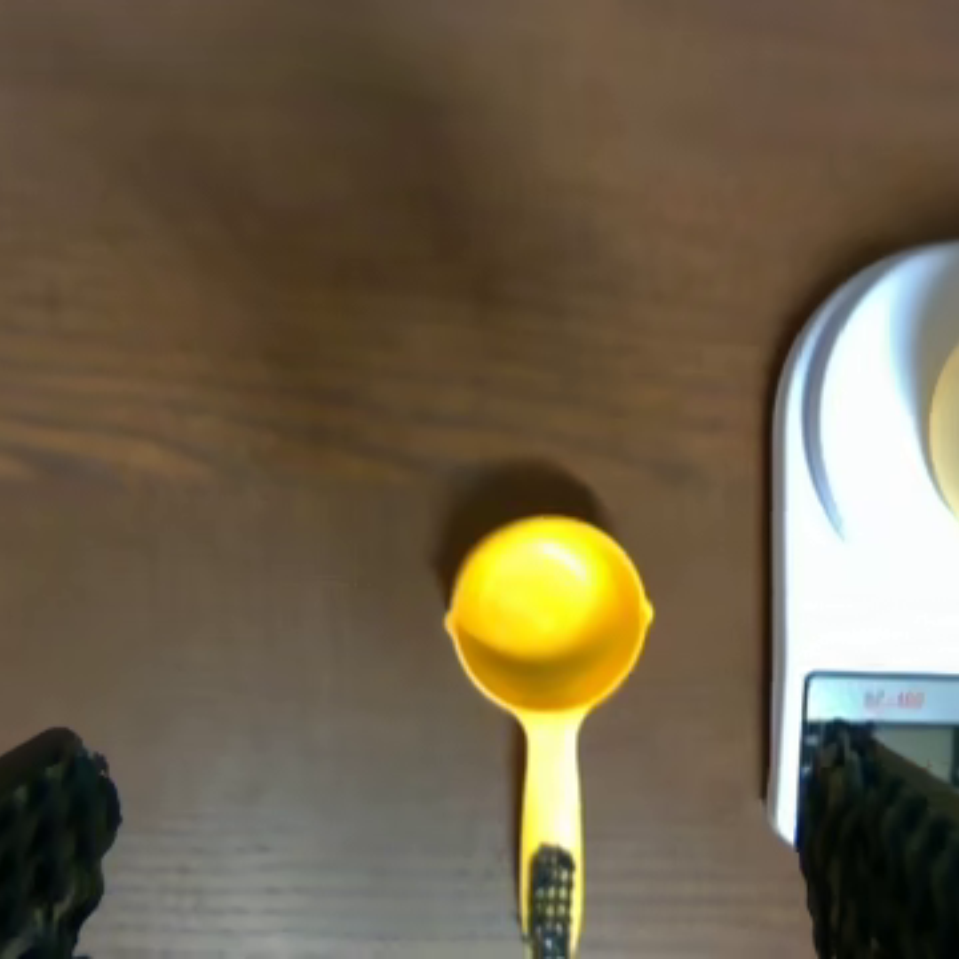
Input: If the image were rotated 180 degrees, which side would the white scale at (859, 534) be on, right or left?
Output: left
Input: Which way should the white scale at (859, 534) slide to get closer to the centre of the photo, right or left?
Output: left
